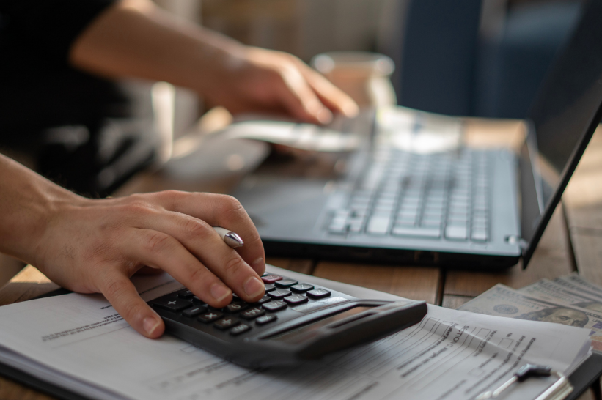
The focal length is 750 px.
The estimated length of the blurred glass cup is 11 centimeters.
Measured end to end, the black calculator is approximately 15 centimeters.
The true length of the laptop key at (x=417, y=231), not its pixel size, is 4 centimeters.
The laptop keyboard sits 66 centimeters from the camera.
